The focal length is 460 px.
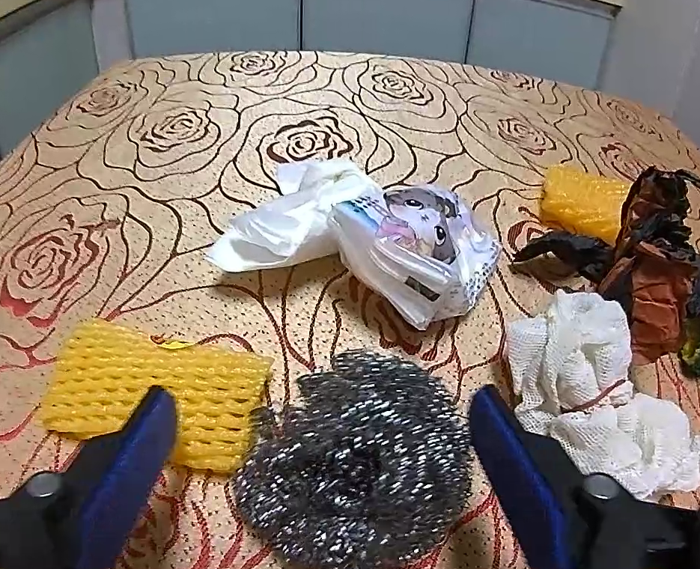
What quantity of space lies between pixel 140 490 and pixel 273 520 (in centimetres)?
3.8

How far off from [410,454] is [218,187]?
0.19 metres

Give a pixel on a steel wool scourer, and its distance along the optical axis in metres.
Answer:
(358, 482), 0.109 metres

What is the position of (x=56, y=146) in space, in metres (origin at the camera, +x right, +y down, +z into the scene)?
(-0.216, -0.103, 0.282)

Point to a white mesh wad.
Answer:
[593,385]

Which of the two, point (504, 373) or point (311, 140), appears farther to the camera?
point (311, 140)

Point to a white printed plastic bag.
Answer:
(394, 242)

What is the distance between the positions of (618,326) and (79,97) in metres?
0.45

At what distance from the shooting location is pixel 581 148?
1.076 feet

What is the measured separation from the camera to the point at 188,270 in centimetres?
20.0

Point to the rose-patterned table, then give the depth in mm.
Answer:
[186,129], 300 mm

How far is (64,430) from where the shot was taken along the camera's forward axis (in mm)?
132

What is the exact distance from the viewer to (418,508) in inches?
4.14

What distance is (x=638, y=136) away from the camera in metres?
0.37

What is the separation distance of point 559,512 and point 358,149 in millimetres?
256

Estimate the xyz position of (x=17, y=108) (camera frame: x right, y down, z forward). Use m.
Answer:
(-0.489, -0.261, 0.518)

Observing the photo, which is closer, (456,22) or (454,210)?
(454,210)

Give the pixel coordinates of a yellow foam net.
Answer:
(108, 378)

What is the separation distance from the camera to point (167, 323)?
178 mm

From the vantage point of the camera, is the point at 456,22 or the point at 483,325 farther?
the point at 456,22

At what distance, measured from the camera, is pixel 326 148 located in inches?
11.30

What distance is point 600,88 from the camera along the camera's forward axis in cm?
97.6
